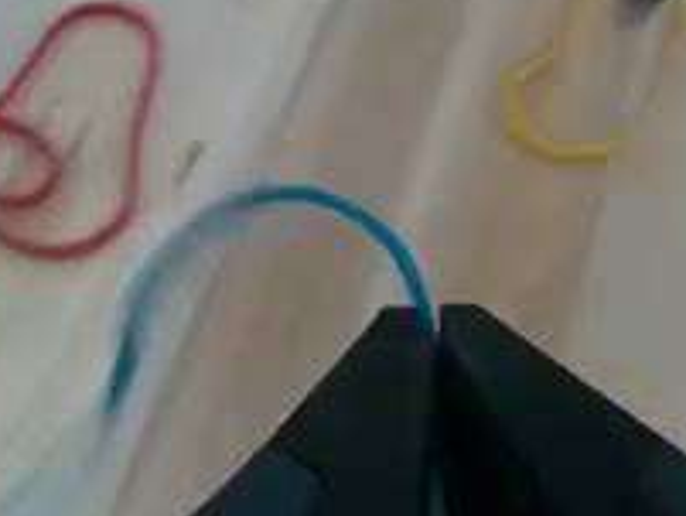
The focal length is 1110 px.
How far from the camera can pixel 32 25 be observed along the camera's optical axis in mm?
274

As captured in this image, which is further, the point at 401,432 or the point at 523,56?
the point at 523,56

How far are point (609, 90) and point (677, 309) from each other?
61 millimetres

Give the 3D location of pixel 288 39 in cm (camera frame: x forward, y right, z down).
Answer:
(27.9, -1.4, -5.6)

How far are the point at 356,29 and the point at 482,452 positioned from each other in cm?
21.1

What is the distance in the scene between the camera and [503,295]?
249mm

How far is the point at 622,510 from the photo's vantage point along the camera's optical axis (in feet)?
0.22

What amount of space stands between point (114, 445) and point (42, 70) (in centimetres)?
9.8

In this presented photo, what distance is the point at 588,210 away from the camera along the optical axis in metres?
0.26

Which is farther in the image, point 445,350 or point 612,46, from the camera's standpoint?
point 612,46

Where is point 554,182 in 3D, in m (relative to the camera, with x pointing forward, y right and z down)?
(0.265, 0.051, -0.018)

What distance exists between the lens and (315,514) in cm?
6.7

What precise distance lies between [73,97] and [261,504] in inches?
8.38

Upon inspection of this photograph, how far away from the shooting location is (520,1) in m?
0.29

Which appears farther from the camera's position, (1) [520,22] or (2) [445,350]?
(1) [520,22]

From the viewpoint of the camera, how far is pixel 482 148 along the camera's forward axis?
0.27m

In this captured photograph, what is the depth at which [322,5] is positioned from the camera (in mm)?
285

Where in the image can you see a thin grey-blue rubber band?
(261,223)
